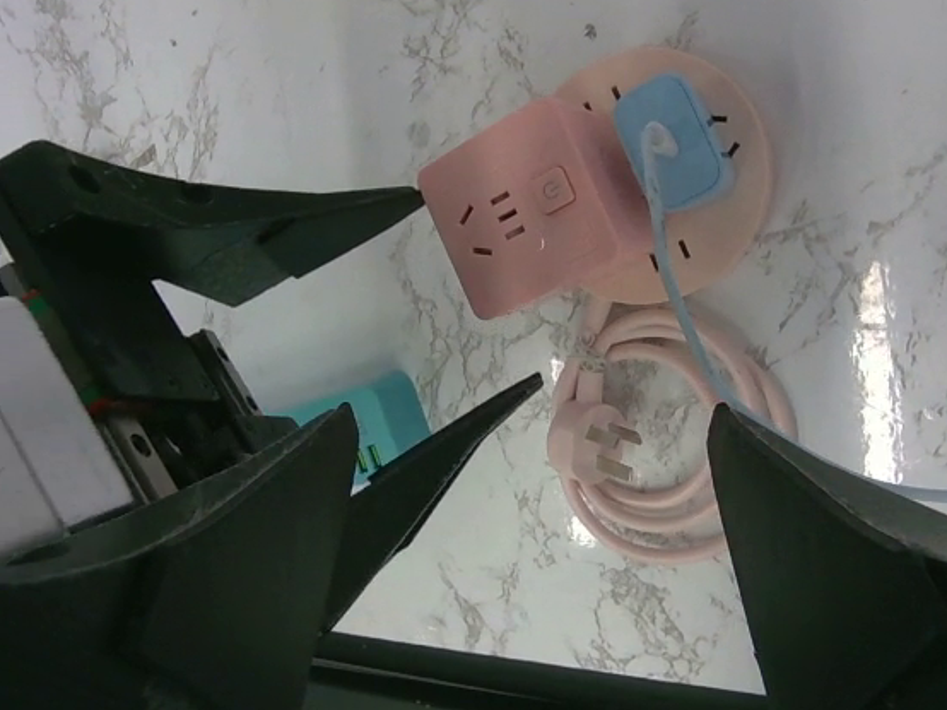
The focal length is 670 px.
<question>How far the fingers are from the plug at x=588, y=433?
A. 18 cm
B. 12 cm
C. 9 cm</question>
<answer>A.</answer>
